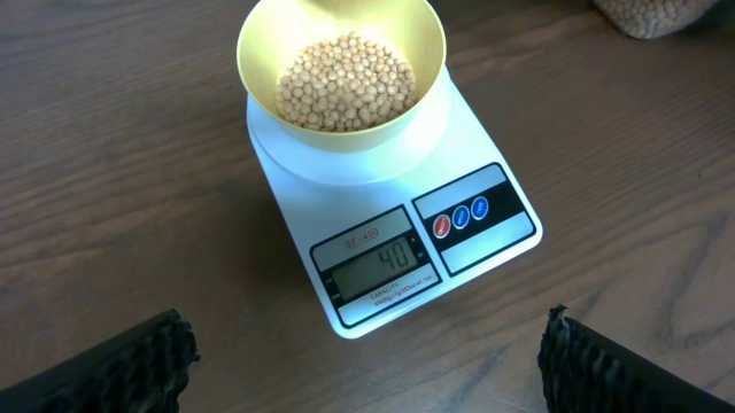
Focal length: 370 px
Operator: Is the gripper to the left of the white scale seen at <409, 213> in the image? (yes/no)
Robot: yes
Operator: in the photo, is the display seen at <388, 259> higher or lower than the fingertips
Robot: In the photo, the display seen at <388, 259> appears higher than the fingertips.
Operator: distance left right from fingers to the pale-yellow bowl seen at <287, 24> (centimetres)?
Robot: 5.3 cm to the left, more or less.
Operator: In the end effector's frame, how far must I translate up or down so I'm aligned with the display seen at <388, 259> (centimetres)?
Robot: The up/down move of the end effector in its own frame that lines it up with the display seen at <388, 259> is 6.1 cm down.
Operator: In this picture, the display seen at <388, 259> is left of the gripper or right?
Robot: I'm going with right.
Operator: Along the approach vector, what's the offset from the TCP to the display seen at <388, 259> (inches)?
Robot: About 4.9 in along the axis.
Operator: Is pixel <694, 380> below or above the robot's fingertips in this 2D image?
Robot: In the 2D image, pixel <694, 380> is below the robot's fingertips.
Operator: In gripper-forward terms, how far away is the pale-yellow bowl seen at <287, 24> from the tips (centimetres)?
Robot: About 19.4 cm, forward only.
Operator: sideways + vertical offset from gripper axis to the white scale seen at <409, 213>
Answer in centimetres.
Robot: You'd move 2.6 cm to the right and 3.8 cm down.
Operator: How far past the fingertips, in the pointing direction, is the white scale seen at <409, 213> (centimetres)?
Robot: Approx. 14.5 cm.
